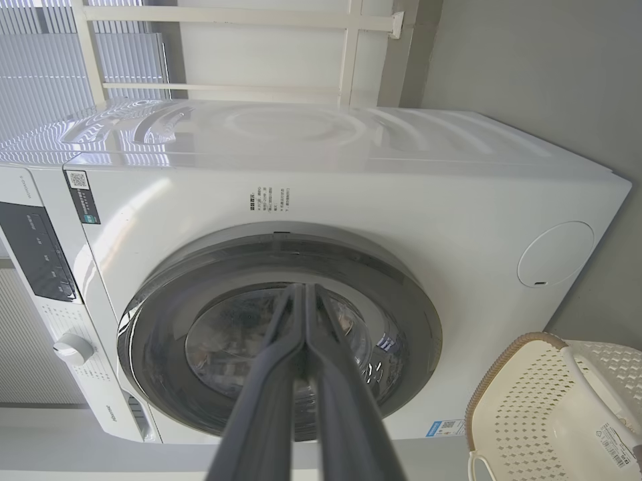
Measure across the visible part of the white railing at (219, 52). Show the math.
Physical size: about 72.3 cm
Edge pixels: (81, 52), (355, 52)
Size in pixels = 355 - 81 = 274 px
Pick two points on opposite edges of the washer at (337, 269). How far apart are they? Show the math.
Physical size: about 73.5 cm
Edge pixels: (20, 274), (582, 266)
Size in pixels = sqrt((582 - 20)^2 + (274 - 266)^2) = 562 px
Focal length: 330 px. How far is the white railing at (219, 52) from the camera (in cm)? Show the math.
Depth = focal length * physical size / size in pixels = 330 * 72.3 / 274 = 87.1 cm
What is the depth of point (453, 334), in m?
0.487
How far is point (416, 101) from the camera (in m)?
0.932
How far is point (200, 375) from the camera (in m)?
0.508
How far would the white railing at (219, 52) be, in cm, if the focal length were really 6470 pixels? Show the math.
Depth = focal length * physical size / size in pixels = 6470 * 72.3 / 274 = 1707.2 cm
